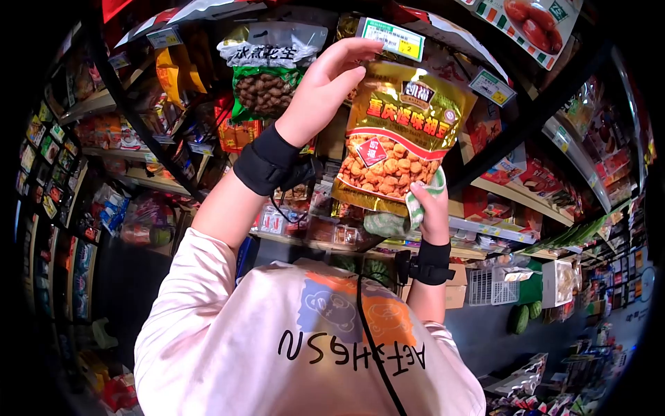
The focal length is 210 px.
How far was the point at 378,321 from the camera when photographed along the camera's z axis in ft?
0.800

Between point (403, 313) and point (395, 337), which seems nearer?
point (395, 337)

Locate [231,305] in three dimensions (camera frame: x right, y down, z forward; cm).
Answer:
(-11.6, 9.9, 19.4)

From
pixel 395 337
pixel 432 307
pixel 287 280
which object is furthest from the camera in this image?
pixel 432 307

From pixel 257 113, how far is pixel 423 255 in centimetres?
44.9

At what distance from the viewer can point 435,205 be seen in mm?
319

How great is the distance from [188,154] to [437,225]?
0.895 m

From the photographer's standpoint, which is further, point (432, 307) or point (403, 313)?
point (432, 307)

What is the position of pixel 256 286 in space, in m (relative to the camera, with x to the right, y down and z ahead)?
(-0.105, 0.094, 0.247)

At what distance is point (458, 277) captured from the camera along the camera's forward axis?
1.336 m

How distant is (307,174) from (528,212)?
1.002 metres

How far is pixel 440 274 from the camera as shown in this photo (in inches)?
14.29

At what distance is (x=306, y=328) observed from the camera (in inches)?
8.18

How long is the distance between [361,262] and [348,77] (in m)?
1.246

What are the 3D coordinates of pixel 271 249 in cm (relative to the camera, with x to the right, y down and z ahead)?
(-45.8, 24.3, 138.7)

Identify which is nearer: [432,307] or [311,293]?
[311,293]

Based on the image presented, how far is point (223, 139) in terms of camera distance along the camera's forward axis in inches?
26.13

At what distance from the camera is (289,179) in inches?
11.24

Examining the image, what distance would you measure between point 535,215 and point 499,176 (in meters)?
0.658

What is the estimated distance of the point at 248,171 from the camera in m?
0.240

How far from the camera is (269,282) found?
10.00 inches

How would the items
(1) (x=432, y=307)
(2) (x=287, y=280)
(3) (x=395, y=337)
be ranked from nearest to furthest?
(3) (x=395, y=337) → (2) (x=287, y=280) → (1) (x=432, y=307)

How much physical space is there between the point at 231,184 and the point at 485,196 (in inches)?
27.48
